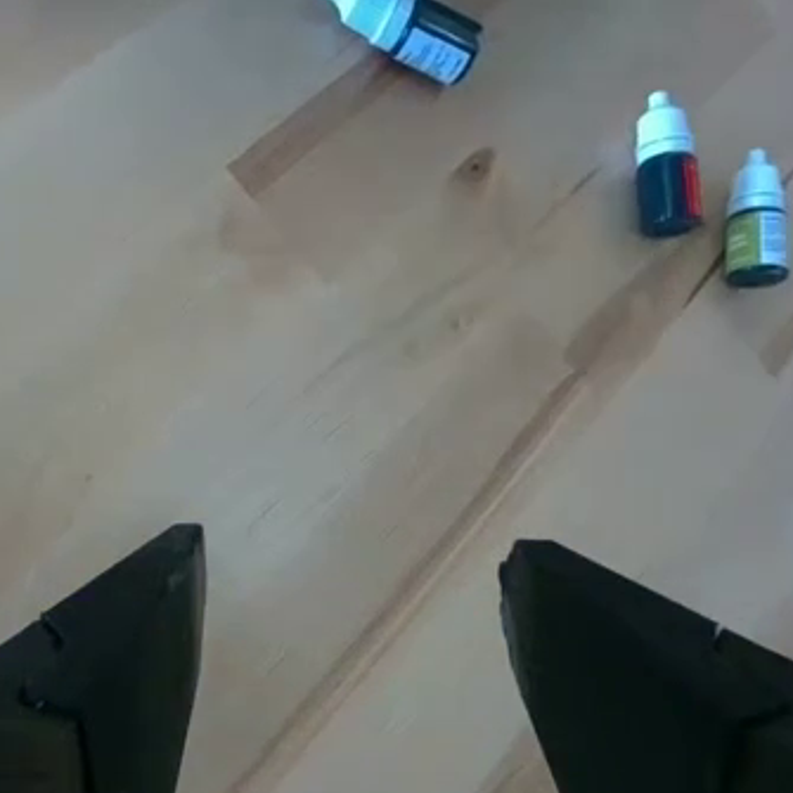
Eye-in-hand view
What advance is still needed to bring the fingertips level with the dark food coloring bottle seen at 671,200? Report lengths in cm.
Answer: approx. 16.0 cm
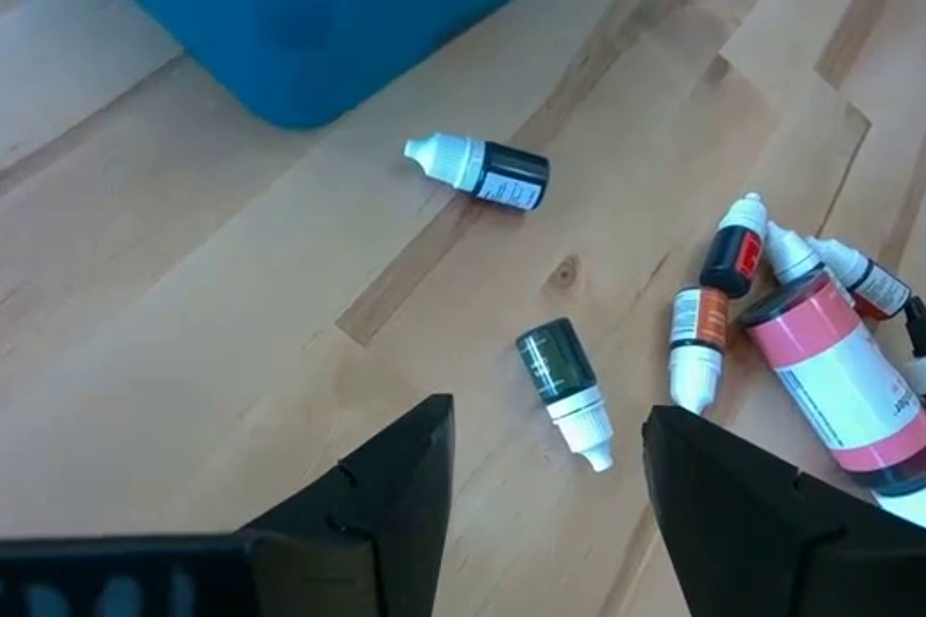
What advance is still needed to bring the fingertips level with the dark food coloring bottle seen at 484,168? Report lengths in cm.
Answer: approx. 9.7 cm
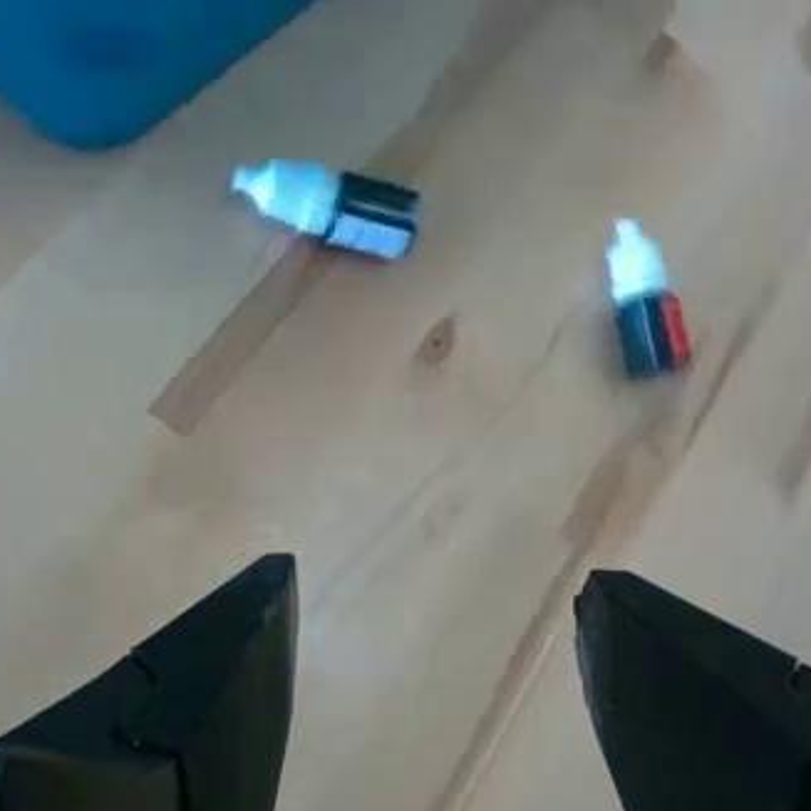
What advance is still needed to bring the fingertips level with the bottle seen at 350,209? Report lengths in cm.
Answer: approx. 11.8 cm
